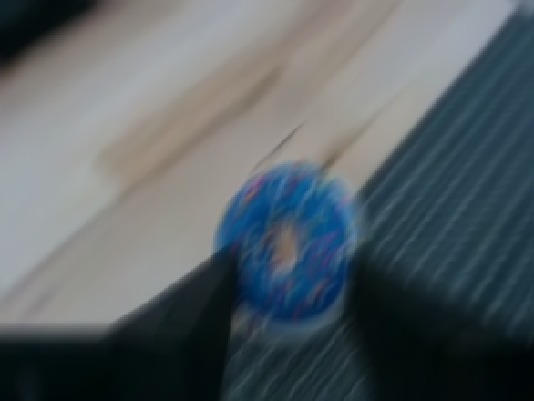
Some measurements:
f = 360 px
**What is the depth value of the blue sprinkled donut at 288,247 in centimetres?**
10.5

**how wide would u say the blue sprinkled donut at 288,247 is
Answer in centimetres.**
3.8

